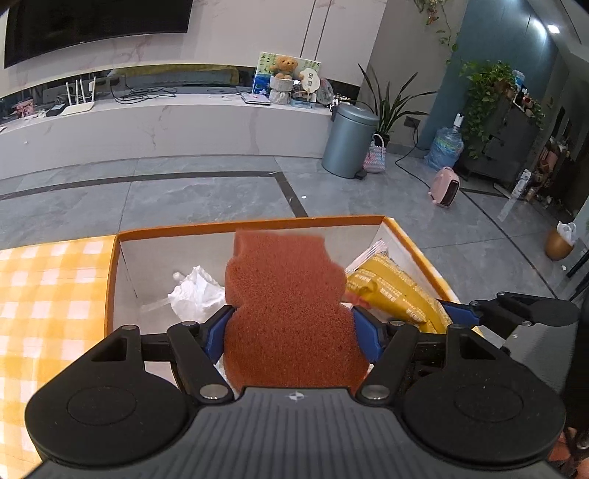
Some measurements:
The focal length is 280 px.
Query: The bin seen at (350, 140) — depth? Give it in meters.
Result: 1.398 meters.
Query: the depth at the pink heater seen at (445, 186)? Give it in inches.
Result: 58.1 inches.
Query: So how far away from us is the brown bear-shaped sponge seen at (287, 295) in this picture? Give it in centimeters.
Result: 13.2 centimeters.
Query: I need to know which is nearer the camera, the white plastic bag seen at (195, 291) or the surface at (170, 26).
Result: The white plastic bag seen at (195, 291).
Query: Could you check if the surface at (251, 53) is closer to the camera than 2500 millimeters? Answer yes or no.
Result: Yes.
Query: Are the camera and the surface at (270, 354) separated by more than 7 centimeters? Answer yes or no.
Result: Yes.
